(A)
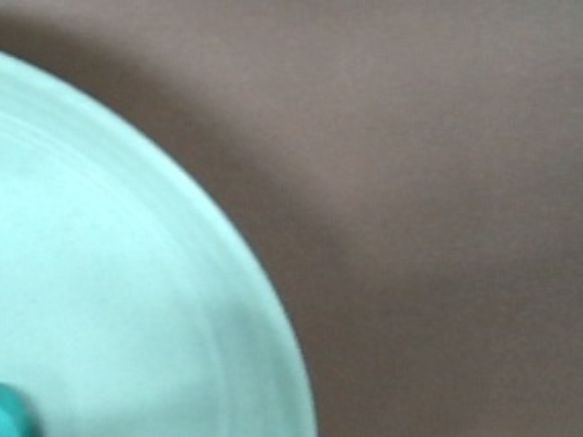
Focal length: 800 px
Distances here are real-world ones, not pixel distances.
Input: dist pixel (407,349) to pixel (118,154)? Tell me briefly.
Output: Just about 0.087 m.
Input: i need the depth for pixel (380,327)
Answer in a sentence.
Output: That's 0.194 m.
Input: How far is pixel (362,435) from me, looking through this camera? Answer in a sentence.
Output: I'd estimate 0.204 m.
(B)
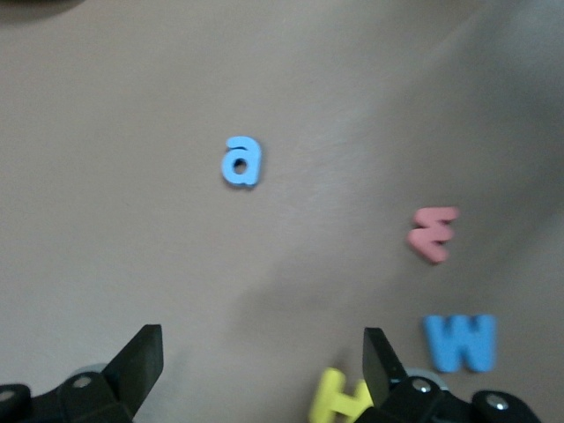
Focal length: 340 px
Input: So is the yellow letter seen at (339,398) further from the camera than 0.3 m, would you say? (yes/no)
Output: No.
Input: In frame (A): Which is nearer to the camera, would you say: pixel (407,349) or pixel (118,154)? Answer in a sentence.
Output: Pixel (118,154) is closest.
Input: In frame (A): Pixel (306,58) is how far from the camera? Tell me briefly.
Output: Looks like 0.172 m.
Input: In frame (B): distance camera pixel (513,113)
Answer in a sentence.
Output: I'd estimate 0.235 m.
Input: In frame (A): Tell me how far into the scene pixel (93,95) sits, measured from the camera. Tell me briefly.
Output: About 0.171 m.
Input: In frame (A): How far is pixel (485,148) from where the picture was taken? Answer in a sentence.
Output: The camera is 0.182 m from pixel (485,148).
